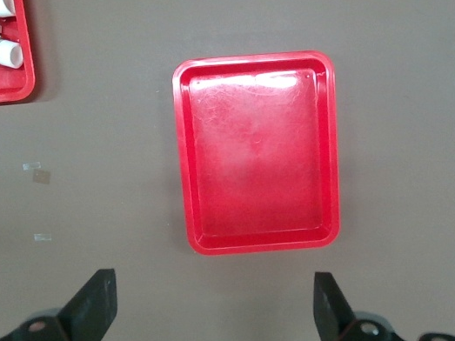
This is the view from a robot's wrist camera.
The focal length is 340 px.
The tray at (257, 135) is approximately twenty-six centimetres in width.
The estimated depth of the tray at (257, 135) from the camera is fifty-eight centimetres.
